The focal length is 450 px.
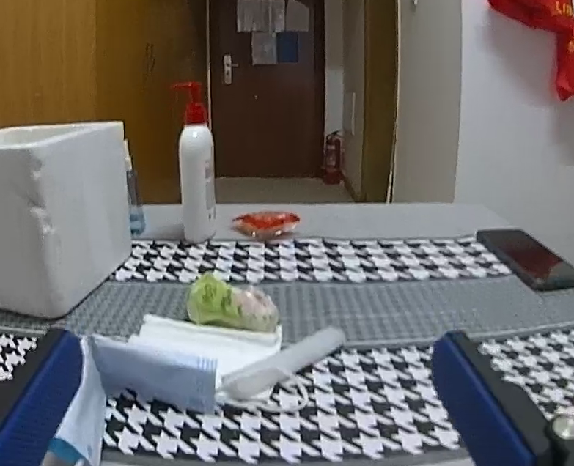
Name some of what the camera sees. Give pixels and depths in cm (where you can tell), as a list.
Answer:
- pump bottle [197,178]: 54.3 cm
- green soft packet [230,299]: 36.4 cm
- phone [531,259]: 48.1 cm
- red packet [267,222]: 58.3 cm
- loose blue face mask [80,412]

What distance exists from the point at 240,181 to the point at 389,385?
3.785m

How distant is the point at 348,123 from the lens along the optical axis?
3.630 m

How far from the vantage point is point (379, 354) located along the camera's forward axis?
1.130 ft

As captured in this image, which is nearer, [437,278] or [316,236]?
[437,278]

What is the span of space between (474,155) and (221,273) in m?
1.248

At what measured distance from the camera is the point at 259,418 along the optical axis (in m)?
0.275

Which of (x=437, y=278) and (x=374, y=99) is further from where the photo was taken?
(x=374, y=99)

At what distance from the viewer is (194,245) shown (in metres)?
0.559

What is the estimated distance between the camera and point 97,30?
141.2 centimetres

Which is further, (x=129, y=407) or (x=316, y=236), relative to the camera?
(x=316, y=236)

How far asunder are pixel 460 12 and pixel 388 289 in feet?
4.151

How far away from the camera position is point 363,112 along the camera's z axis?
2.939m

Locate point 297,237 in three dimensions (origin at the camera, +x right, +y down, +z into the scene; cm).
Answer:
(1.4, 0.5, 58.8)

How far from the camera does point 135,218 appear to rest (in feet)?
1.951

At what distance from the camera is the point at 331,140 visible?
3938 millimetres

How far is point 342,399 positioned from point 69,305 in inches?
10.30

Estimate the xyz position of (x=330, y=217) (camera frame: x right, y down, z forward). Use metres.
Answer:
(0.065, -0.022, 0.663)
